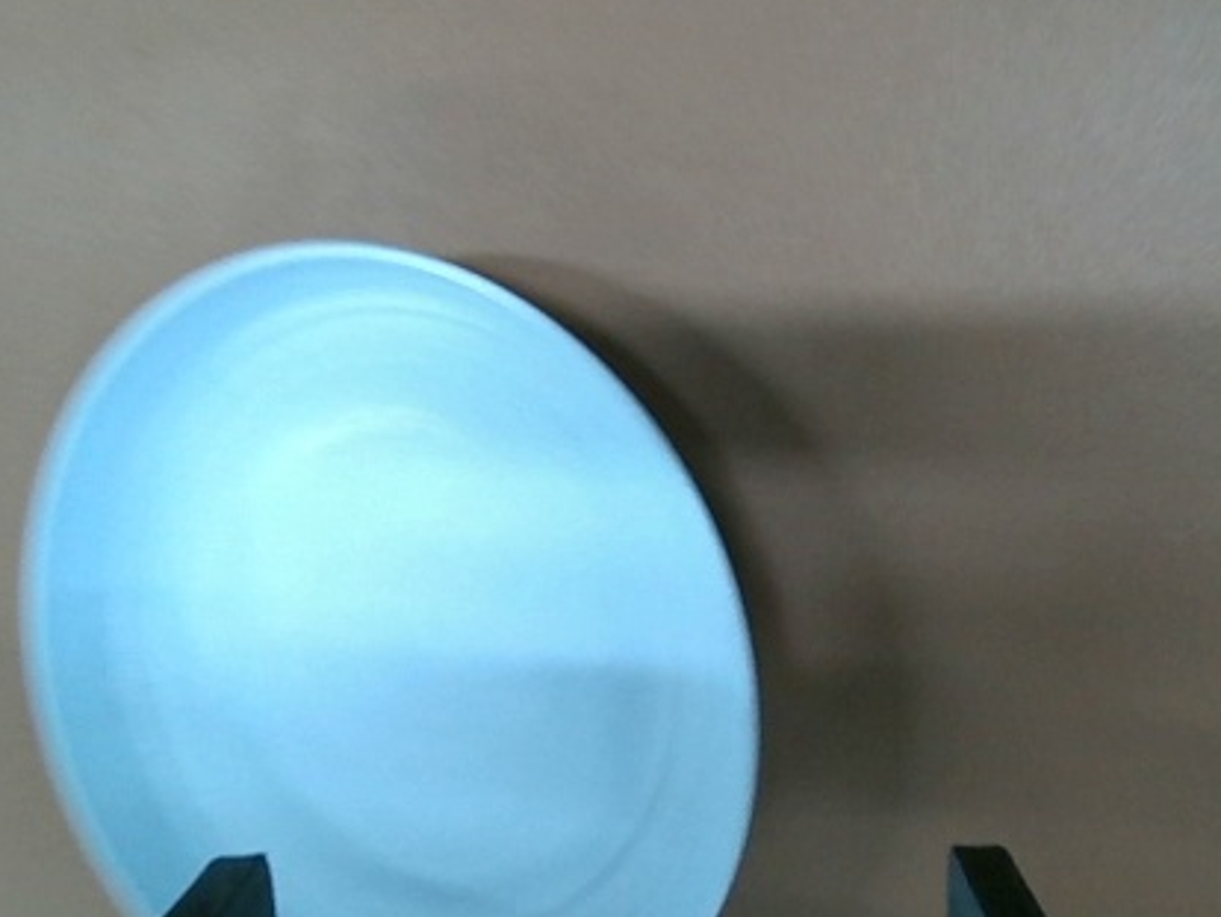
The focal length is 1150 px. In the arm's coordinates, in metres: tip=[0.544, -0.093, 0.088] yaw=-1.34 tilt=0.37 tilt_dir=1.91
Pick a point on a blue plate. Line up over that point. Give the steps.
Blue plate: pixel (390, 659)
Where the gripper would land: (796, 657)
Error right in the picture ≈ -0.105 m
Error up in the picture ≈ -0.011 m
Picture right, in the arm's axes = (cos(yaw), sin(yaw)) = (cos(-1.34), sin(-1.34)) = (0.229, -0.973)
Picture up, in the arm's axes = (-sin(yaw), cos(yaw)) = (0.973, 0.229)
Move = error right * picture right + error up * picture up = -0.105 * (0.229, -0.973) + (-0.011) * (0.973, 0.229) = (-0.035, 0.100) m
New position = tip + move = (0.544, -0.093) + (-0.035, 0.100) = (0.509, 0.007) m
Distance to move = sqrt((-0.035)^2 + 0.100^2) = 0.106 m
Lined up to begin with (within 0.02 m)? 0.106 >= 0.02, so no
